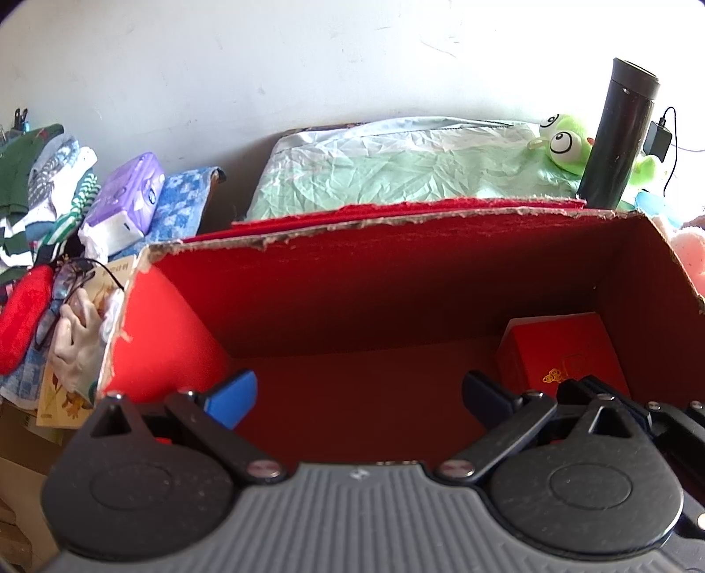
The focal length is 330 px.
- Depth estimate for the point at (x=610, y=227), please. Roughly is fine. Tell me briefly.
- Maybe 16 cm.
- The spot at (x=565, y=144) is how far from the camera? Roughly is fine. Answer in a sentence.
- It's about 35 cm away.
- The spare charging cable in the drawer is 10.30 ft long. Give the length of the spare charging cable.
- 10.30 ft
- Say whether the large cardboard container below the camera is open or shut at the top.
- open
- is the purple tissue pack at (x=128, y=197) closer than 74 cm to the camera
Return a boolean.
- true
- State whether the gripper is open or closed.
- open
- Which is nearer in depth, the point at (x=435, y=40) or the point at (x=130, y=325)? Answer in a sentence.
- The point at (x=130, y=325) is nearer the lens.
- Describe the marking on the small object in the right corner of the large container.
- a small gold emblem
